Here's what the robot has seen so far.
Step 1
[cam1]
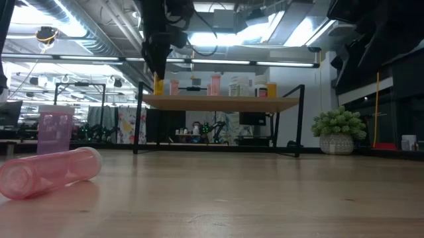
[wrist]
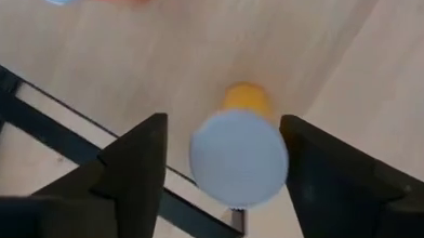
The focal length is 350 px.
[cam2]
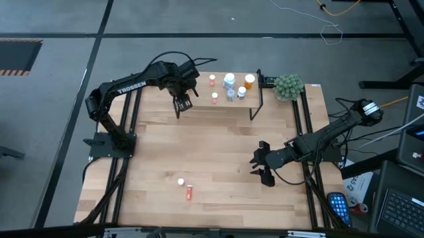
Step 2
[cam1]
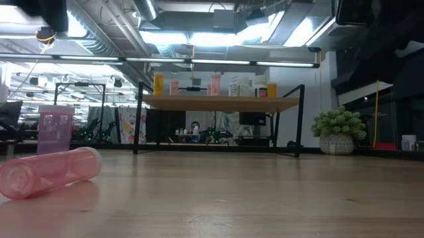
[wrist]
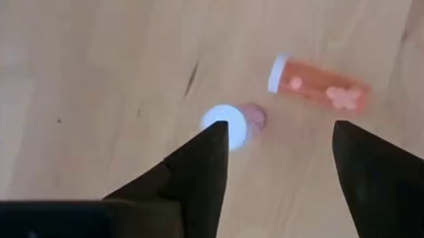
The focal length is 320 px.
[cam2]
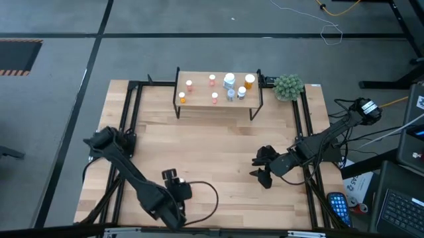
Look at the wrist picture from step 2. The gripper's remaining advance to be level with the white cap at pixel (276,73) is 15 cm.
